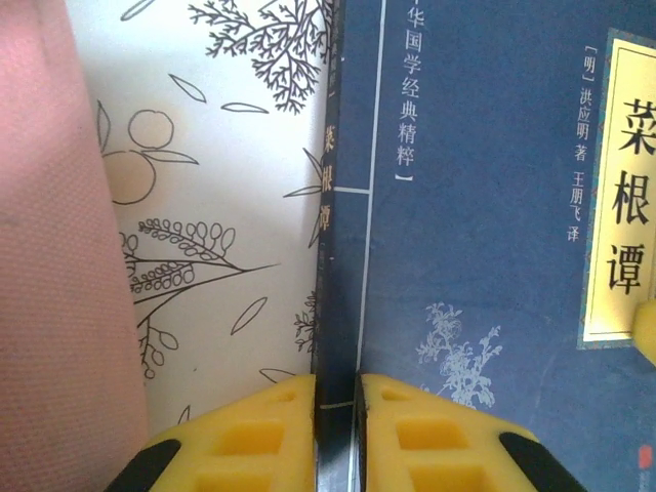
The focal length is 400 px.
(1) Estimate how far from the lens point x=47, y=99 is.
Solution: Approx. 0.064 metres.
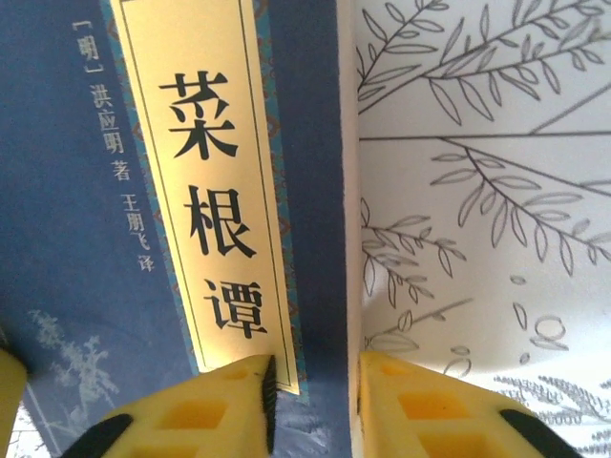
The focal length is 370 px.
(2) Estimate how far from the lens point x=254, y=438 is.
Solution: Approx. 0.069 metres.
